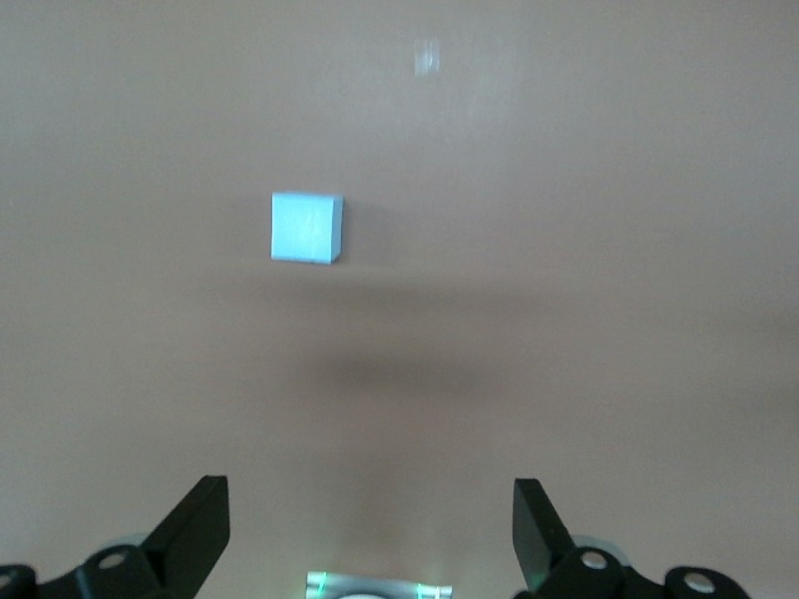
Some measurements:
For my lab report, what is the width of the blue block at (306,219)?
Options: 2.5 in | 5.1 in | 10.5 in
2.5 in

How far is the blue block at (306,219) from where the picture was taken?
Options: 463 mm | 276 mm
463 mm

